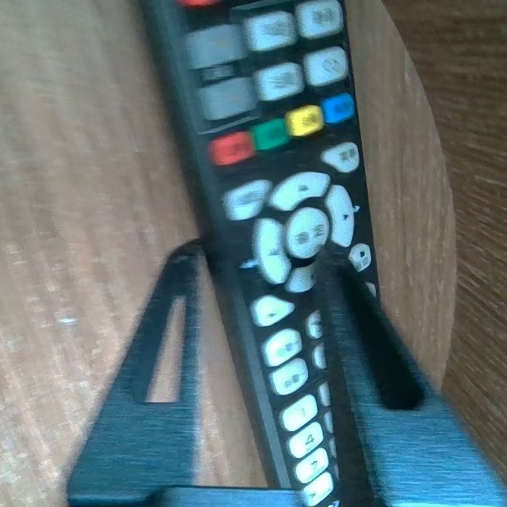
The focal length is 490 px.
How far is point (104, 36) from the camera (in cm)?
12.1
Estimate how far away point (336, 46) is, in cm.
11.8
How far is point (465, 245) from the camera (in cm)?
15.8
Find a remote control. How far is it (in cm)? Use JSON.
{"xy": [253, 60], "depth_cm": 11.0}
